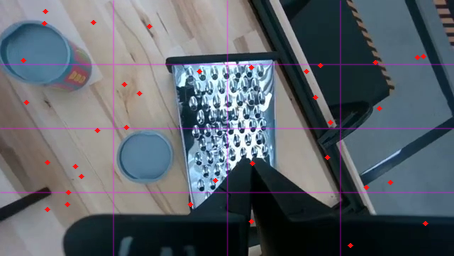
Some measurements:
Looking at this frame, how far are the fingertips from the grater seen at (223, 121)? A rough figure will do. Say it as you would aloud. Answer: Six inches
